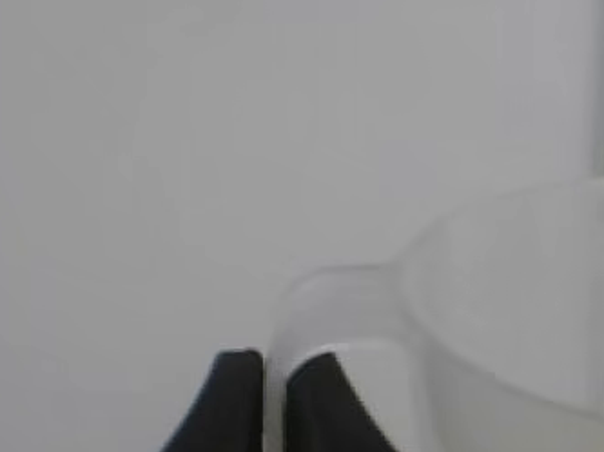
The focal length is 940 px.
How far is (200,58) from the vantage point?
56.7cm

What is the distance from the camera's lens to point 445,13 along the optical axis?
0.637 m

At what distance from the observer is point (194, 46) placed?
0.568 metres

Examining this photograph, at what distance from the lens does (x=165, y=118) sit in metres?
0.552

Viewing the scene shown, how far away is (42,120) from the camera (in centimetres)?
53.1

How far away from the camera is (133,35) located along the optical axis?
55.8 centimetres
